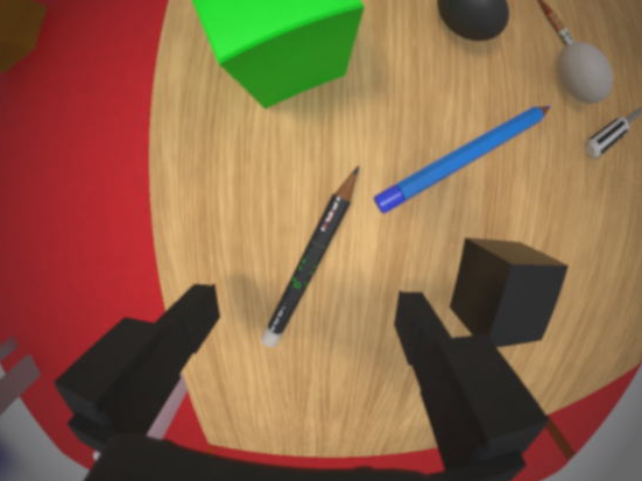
From the viewpoint of this photo, the block at (276, 22) is 56 mm away.
Judging by eye, the ball at (473, 7) is 78 mm from the camera.
The pencil at (310, 260) appears at a camera distance of 135 mm.
The block at (276, 22) lies at a distance from the ball at (473, 7) of about 99 mm.
